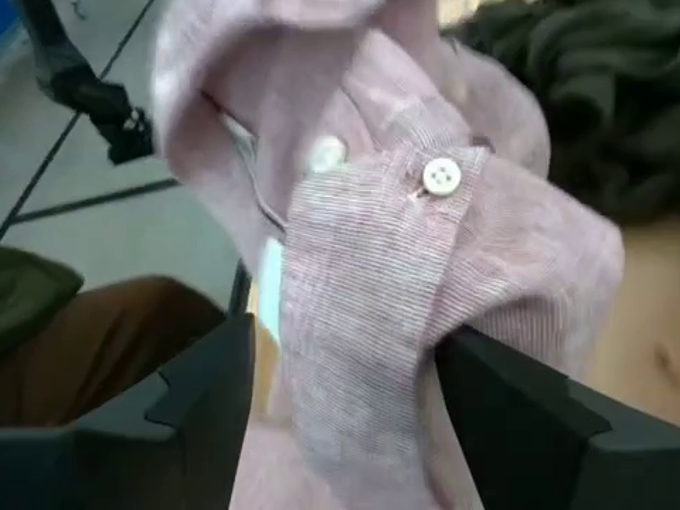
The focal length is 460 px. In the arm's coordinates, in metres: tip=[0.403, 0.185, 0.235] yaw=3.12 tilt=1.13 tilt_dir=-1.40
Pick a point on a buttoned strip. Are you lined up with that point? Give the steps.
Buttoned strip: pixel (381, 241)
Going straight down, the gripper lands at: (350, 336)
Gap right in the image ≈ 0.013 m
Gap up in the image ≈ 0.012 m
Image right, in the arm's axes = (cos(yaw), sin(yaw)) = (cos(3.12), sin(3.12)) = (-1.000, 0.022)
Image up, in the arm's axes = (-sin(yaw), cos(yaw)) = (-0.022, -1.000)
Move = gap right · image right + gap up · image up = 0.013 · (-1.000, 0.022) + 0.012 · (-0.022, -1.000) = (-0.013, -0.012) m
Goal = tip + move = (0.403, 0.185) + (-0.013, -0.012) = (0.390, 0.173) m
Length of the move = √((-0.013)² + (-0.012)²) = 0.018 m
Lined up (within 0.02 m)? 0.018 < 0.02, so yes
